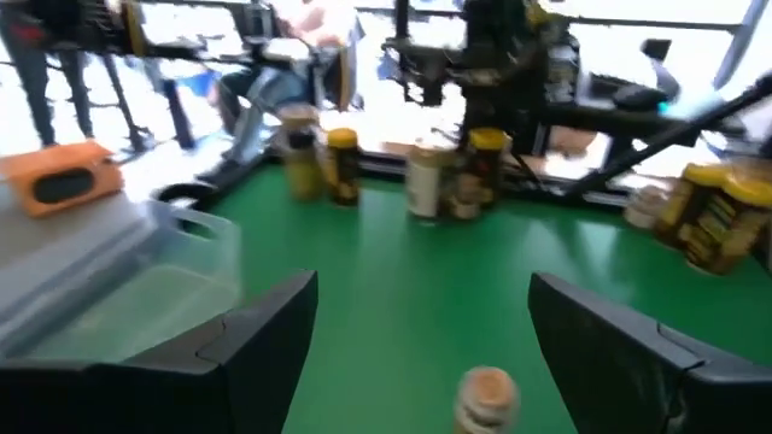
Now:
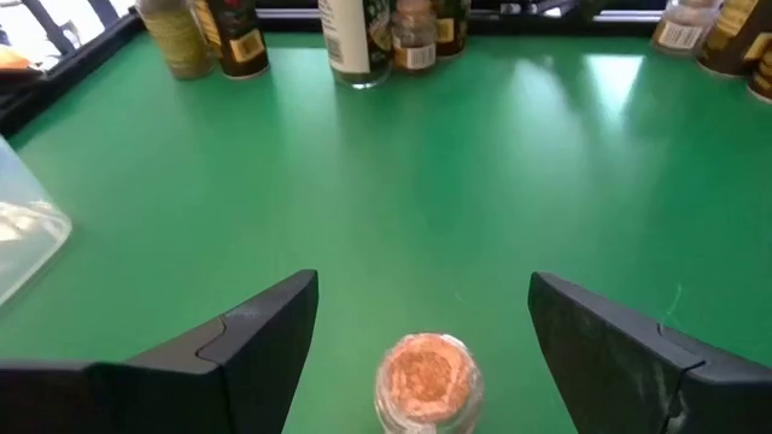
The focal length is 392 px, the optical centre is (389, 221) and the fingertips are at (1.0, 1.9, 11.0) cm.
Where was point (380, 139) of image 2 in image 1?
[434, 259]
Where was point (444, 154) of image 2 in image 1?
[481, 276]
